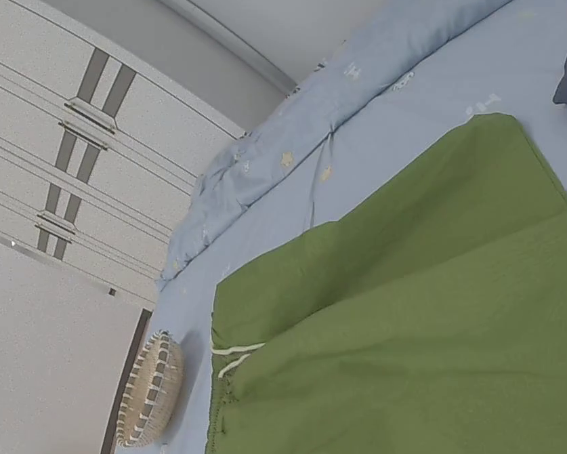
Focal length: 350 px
shallower of the spot at pixel 206,146 and the spot at pixel 513,324	The spot at pixel 513,324.
camera range to the spot at pixel 12,431	7.5 feet.
measured distance the spot at pixel 206,146 to the spot at pixel 250,320	3.9 feet.
range the spot at pixel 12,431 to the spot at pixel 236,123	10.2 feet.
est. distance the spot at pixel 16,402 to the spot at pixel 527,347	12.1 feet.
distance from camera to the spot at pixel 527,347	0.7 feet.
